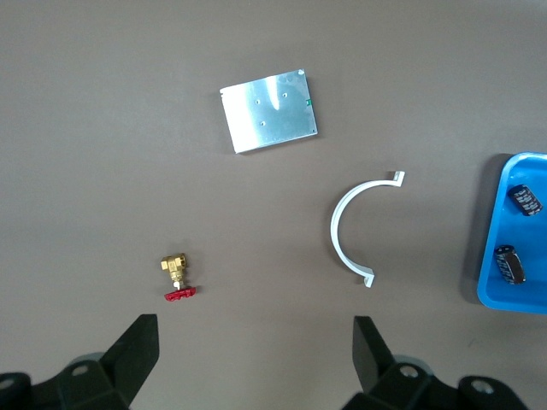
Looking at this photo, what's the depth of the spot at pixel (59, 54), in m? 0.525
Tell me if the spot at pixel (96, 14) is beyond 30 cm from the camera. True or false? true
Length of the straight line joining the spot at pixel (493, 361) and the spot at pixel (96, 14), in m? 0.903
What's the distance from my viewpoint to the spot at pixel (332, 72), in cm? 52.9
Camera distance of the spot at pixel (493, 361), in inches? 23.6
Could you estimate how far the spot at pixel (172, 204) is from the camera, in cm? 56.0
